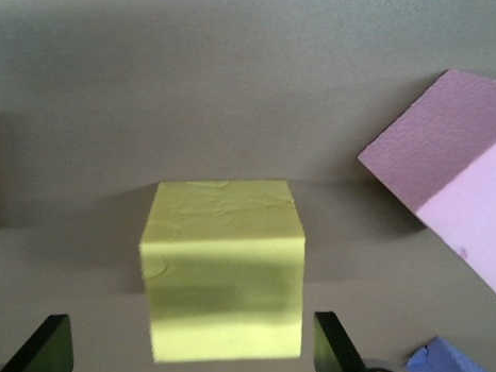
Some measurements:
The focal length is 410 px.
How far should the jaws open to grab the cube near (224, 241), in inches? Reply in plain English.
To grasp the cube near (224, 241), the gripper must open about 2.4 inches.

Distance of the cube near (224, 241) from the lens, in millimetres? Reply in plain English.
The range from the camera to the cube near (224, 241) is 155 millimetres.

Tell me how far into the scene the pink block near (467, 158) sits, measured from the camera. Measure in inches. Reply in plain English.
The distance from the camera to the pink block near (467, 158) is 5.7 inches.

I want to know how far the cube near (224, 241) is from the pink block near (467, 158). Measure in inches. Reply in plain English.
The cube near (224, 241) and the pink block near (467, 158) are 3.7 inches apart.

